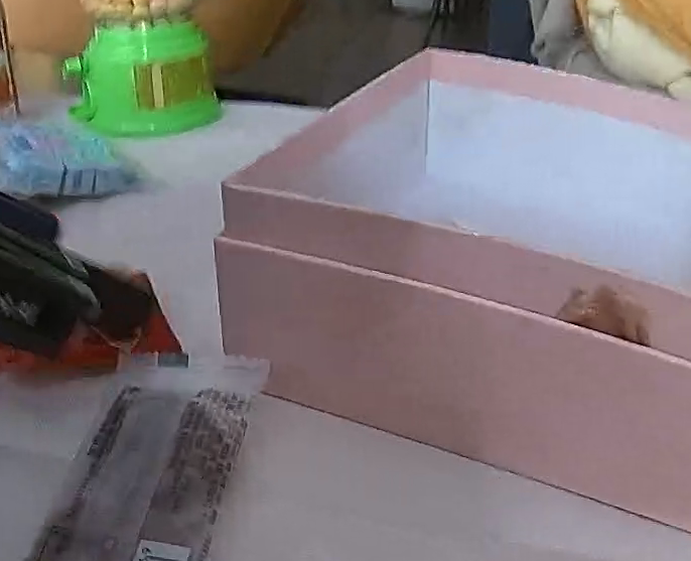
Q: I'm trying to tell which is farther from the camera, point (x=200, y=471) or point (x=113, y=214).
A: point (x=113, y=214)
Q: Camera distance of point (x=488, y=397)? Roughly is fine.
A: 194 mm
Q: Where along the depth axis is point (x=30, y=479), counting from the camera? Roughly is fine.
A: 189 mm
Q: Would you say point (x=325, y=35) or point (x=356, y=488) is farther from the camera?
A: point (x=325, y=35)
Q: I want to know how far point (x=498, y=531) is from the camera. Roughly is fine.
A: 185 mm
